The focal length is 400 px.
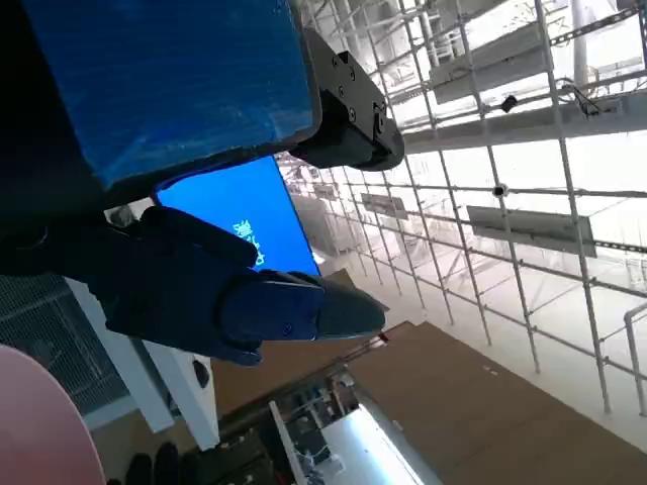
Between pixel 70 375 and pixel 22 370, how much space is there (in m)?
1.121

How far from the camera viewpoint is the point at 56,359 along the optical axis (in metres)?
1.202

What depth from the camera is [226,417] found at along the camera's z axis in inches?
127.16

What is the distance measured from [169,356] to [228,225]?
42.1 centimetres

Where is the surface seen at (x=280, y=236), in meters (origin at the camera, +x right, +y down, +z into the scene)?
(-0.132, -0.026, 1.260)

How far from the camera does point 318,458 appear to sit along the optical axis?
295.4cm

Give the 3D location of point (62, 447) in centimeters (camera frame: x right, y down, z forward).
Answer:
(-20.4, 15.8, 30.7)

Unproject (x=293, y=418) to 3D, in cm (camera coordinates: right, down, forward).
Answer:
(-24.2, 147.7, 335.6)

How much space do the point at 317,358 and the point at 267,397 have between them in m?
0.571

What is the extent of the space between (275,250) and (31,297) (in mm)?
734

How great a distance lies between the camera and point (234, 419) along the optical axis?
10.559 feet

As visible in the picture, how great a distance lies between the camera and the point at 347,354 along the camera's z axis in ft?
12.225

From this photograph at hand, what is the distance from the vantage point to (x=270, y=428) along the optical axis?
3.182 metres

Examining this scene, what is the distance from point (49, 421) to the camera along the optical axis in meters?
0.305

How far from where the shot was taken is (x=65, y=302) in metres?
1.195

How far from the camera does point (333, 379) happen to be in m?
3.597
